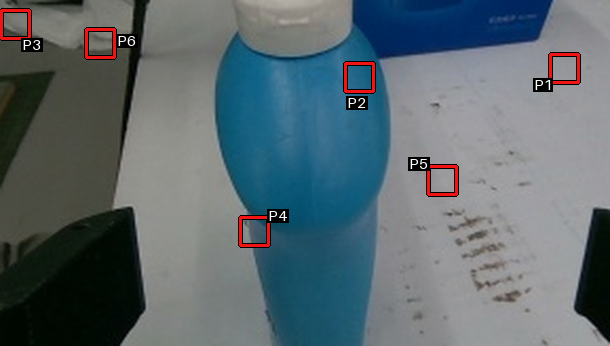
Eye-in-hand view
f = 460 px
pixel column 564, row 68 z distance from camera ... 41.4 cm
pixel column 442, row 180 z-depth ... 32.5 cm
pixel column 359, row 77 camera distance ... 12.8 cm
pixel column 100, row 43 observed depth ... 177.9 cm
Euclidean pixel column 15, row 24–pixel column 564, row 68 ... 206.1 cm
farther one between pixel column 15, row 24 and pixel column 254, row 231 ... pixel column 15, row 24
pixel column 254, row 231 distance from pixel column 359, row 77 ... 5.6 cm
